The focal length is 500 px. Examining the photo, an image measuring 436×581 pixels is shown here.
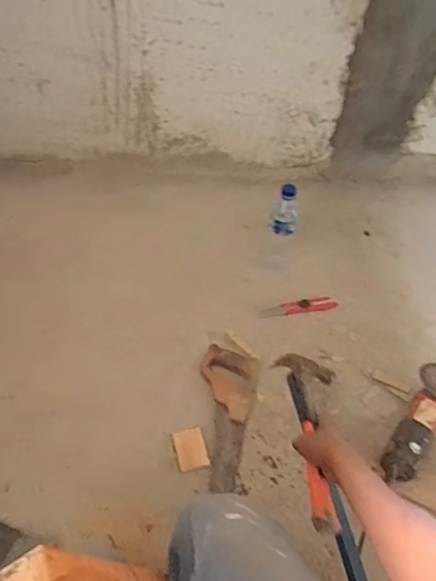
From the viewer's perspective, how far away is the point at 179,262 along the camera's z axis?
1217mm

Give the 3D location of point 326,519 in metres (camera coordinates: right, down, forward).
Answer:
(0.143, 0.302, 0.661)

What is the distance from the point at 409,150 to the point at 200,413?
0.943 metres

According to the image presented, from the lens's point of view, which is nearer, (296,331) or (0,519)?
(0,519)

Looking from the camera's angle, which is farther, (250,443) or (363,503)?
(250,443)

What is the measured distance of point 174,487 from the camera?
85.7cm

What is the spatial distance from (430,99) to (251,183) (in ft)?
1.633

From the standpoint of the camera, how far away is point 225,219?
4.407 feet

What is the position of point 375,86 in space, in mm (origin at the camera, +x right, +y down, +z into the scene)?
(397, -515, 1289)

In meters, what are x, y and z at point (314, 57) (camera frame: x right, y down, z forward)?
(0.228, -0.549, 1.203)

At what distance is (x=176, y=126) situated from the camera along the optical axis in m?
1.313

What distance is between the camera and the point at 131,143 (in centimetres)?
134.6

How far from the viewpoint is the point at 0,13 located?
3.624 feet

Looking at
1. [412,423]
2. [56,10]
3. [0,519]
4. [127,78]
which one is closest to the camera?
[0,519]

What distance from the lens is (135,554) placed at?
0.784 m

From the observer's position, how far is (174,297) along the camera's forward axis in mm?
1144

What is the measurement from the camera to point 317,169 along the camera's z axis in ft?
4.635

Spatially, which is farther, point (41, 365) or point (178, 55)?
point (178, 55)

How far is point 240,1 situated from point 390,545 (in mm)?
1054

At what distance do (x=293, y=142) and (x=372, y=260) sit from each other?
1.244 feet

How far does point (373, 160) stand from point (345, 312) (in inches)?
20.81

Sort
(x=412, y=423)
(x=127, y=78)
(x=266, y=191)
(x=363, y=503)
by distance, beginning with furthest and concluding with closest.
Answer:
(x=266, y=191) > (x=127, y=78) > (x=412, y=423) > (x=363, y=503)

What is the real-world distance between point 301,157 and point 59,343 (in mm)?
820
